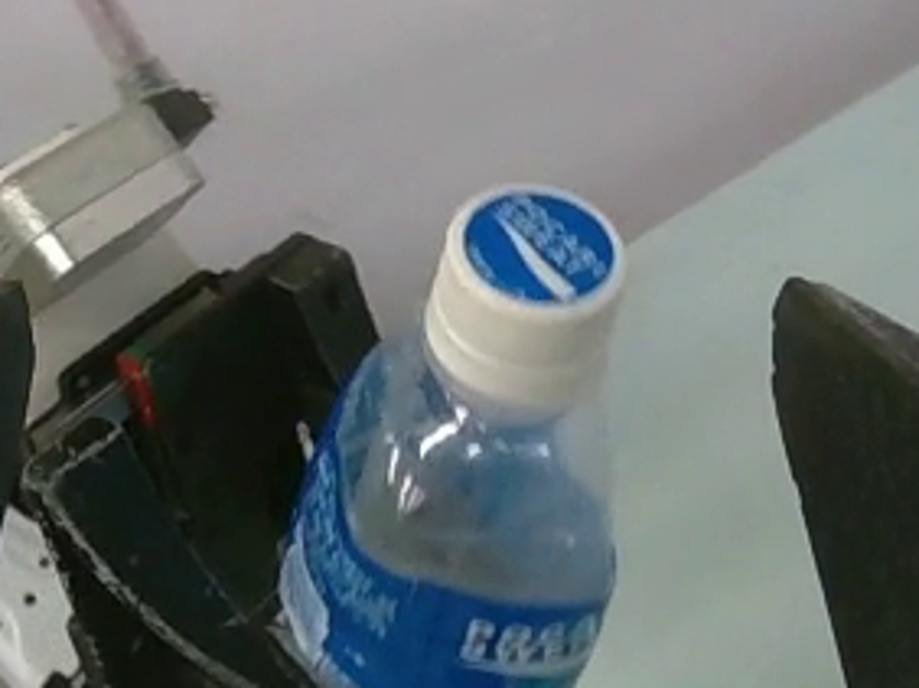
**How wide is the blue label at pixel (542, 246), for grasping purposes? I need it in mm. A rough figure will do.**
25 mm

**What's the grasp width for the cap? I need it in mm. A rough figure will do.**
30 mm

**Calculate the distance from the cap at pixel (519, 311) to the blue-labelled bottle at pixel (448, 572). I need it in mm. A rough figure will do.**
58 mm

